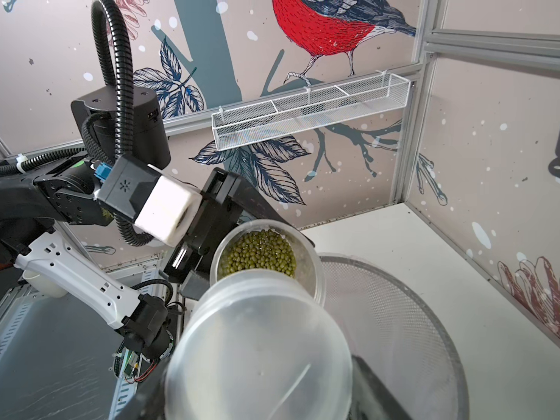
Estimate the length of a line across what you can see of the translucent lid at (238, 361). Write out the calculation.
Real size ≈ 5.9 cm
Opposite edges: (170, 361), (350, 361)
Apparent size = 350 − 170 = 180 px
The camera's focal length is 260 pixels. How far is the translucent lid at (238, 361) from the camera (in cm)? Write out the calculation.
Depth = focal length × real size ÷ apparent size = 260 × 5.9 ÷ 180 = 8.5 cm
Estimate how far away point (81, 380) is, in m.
0.566
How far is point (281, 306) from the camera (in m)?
0.085
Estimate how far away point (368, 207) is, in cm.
89.1
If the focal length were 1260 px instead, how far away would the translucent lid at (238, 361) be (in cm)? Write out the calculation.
Depth = focal length × real size ÷ apparent size = 1260 × 5.9 ÷ 180 = 41.3 cm
